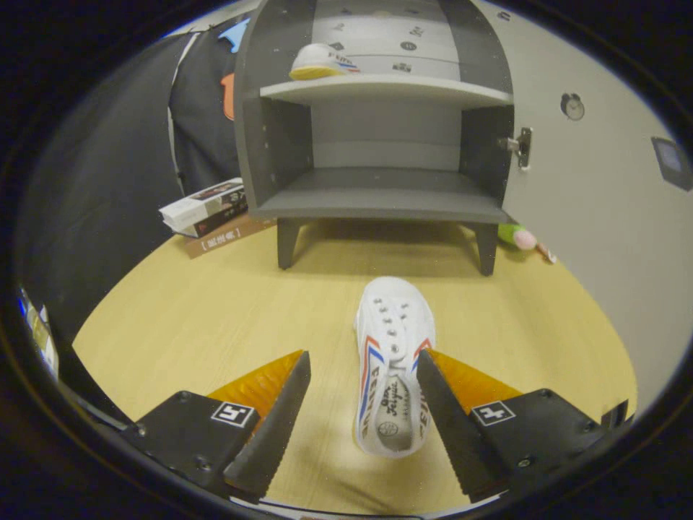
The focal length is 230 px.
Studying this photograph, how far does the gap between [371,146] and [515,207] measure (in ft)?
1.222

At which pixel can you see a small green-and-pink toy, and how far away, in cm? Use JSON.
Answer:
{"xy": [517, 235], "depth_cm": 34.6}

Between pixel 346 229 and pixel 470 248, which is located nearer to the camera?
pixel 470 248

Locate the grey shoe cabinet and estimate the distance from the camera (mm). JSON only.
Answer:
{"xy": [381, 195], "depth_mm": 320}

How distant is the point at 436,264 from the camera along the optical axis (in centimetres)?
37.8

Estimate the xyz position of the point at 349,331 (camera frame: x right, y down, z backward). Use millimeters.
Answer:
(3, 101, -276)

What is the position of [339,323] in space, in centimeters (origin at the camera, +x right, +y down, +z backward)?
(-0.9, 9.3, -28.9)

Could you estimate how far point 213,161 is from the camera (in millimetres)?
723

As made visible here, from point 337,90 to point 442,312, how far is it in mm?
410

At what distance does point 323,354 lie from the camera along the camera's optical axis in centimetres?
24.7

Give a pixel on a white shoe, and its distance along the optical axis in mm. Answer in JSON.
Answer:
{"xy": [393, 361], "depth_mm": 169}

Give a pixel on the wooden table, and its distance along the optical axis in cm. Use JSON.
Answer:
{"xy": [193, 326], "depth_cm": 28.2}

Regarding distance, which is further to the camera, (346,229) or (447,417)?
(346,229)

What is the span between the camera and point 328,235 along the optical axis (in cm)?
49.0

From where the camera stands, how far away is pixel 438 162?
0.470 meters

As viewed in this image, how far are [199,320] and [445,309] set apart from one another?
36.2cm

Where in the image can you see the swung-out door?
(601, 195)

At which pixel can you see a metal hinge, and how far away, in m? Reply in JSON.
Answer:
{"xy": [522, 146], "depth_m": 0.179}

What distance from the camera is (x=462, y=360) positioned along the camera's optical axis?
0.714 feet

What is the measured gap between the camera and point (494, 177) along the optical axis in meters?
0.288

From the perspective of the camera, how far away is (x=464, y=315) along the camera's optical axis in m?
0.275

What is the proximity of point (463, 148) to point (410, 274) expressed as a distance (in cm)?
35.4

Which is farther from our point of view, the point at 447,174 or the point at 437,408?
the point at 447,174
